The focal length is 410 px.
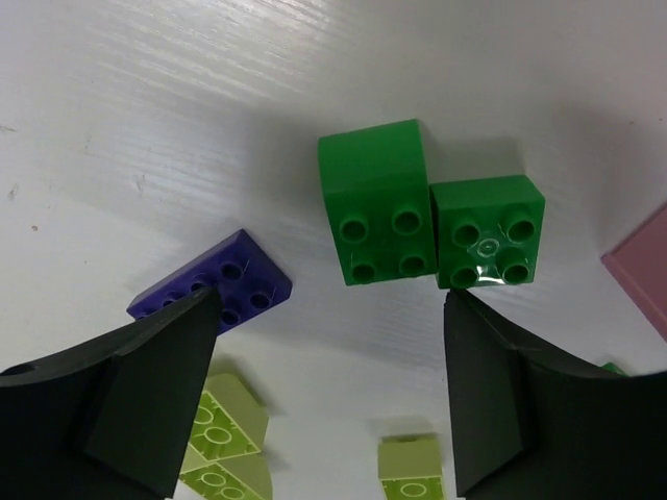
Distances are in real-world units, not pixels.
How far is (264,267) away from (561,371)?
10.6cm

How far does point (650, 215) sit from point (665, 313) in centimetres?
3.8

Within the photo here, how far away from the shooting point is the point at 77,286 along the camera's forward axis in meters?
0.174

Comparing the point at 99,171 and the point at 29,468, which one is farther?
the point at 99,171

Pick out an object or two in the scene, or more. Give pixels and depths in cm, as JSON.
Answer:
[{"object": "purple brick", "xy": [243, 283], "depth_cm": 15.5}, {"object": "table", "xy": [157, 104], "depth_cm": 13.0}]

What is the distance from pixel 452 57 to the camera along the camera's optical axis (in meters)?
0.117

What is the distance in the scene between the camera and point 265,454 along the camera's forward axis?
235 mm

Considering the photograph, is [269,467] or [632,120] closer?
[632,120]

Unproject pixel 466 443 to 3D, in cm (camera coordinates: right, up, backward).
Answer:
(3.8, -5.4, -11.5)

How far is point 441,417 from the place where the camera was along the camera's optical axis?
0.207m

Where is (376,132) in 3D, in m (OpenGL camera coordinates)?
(0.013, 0.038, -0.127)

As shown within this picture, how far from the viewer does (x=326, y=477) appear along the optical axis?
245 mm

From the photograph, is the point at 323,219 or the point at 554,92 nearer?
the point at 554,92

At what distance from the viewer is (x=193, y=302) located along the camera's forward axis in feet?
0.431

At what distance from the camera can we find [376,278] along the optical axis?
13.4 cm

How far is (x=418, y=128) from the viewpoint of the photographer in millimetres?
125

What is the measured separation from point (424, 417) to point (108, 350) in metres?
0.164

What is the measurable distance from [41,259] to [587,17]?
0.687 feet
